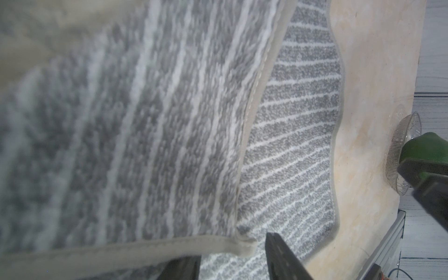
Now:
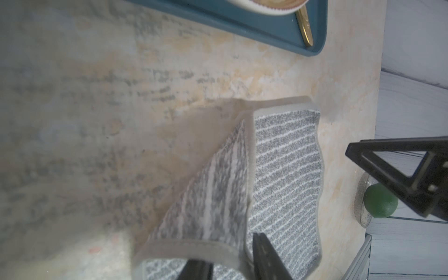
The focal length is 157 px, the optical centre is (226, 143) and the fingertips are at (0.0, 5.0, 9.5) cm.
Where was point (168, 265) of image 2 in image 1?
out of view
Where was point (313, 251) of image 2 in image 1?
[325, 217]
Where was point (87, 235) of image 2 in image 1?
out of view
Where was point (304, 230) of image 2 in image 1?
[310, 180]
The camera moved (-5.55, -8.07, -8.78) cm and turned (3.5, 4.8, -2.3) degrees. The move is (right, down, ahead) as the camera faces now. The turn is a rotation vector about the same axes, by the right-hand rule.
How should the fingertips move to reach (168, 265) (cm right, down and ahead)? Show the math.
Same point in image 1: out of view, so can't triangulate
Depth by eye ≈ 11.2 cm
Right of the camera ≈ -4.2 cm
Down from the camera ≈ 8.1 cm
From the fingertips = (right, down, depth) − fingertips = (-4.2, 8.1, 11.2) − (0.0, 5.0, 9.5) = (-4.2, 3.1, 1.7) cm
Between the fingers? no
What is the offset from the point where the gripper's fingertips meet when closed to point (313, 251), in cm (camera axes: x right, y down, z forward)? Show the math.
Same point in image 1: (325, 217)
Lens distortion: small, but non-square pixels can throw off triangulation
Depth by eye ≈ 25.9 cm
Right of the camera ≈ 14.3 cm
Down from the camera ≈ 16.6 cm
From the fingertips = (right, down, depth) − fingertips = (14.3, 16.6, 25.9) − (0.0, 5.0, 9.5) = (14.3, 11.6, 16.4) cm
Between the fingers? no
